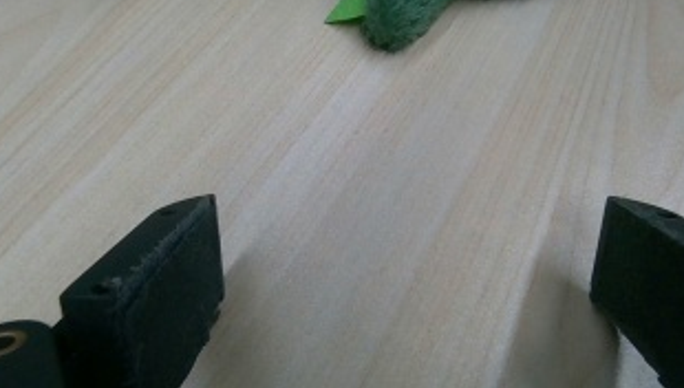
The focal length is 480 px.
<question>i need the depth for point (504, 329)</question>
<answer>approx. 9.9 cm</answer>
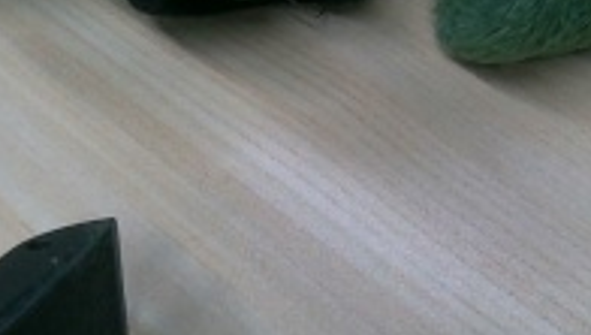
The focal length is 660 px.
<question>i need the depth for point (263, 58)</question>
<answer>approx. 12.7 cm</answer>
